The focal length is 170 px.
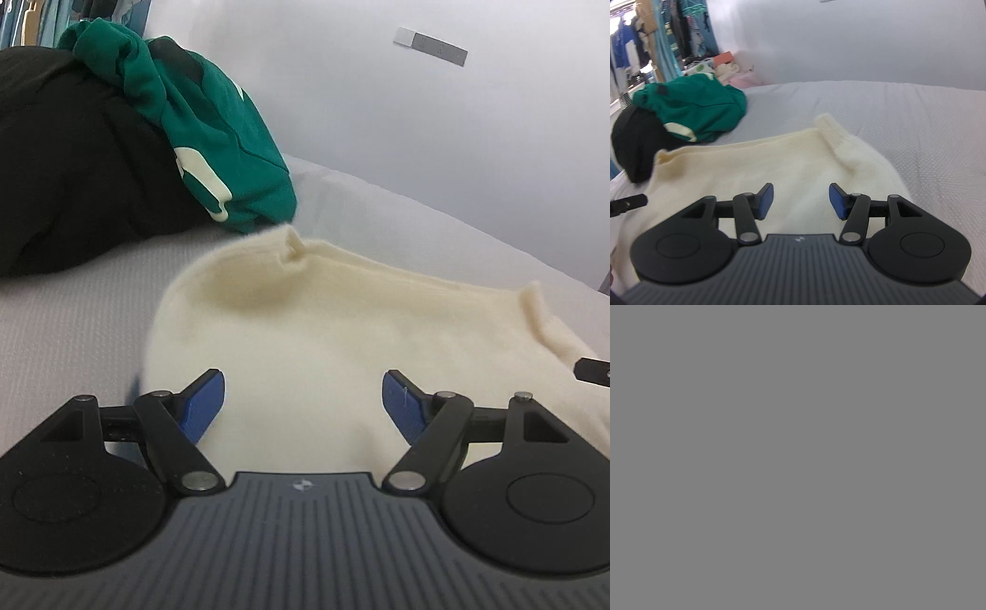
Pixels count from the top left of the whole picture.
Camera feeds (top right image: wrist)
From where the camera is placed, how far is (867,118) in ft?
1.241

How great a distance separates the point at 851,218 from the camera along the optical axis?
71 millimetres

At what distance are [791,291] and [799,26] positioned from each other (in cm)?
173.7

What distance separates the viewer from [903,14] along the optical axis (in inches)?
34.90

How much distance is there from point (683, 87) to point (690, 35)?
145.4 cm

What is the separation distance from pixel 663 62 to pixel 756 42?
1013mm

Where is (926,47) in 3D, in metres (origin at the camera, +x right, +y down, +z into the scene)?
(0.971, -0.785, 0.952)

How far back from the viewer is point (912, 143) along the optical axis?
0.885ft

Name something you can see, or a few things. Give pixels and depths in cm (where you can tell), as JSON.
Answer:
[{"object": "ribbed cuff", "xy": [832, 131]}, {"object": "pale grey textured cover", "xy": [915, 122], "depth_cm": 31.7}]

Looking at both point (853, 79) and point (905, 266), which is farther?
point (853, 79)

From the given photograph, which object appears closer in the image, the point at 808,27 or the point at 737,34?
the point at 808,27

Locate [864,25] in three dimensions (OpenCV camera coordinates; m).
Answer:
(0.498, -0.986, 1.099)

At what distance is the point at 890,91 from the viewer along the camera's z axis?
0.472 m

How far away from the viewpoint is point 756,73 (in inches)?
72.30

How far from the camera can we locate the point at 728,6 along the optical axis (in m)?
1.424

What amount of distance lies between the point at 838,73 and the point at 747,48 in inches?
42.89

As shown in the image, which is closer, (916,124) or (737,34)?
(916,124)

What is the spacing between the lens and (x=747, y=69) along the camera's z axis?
181.6 centimetres
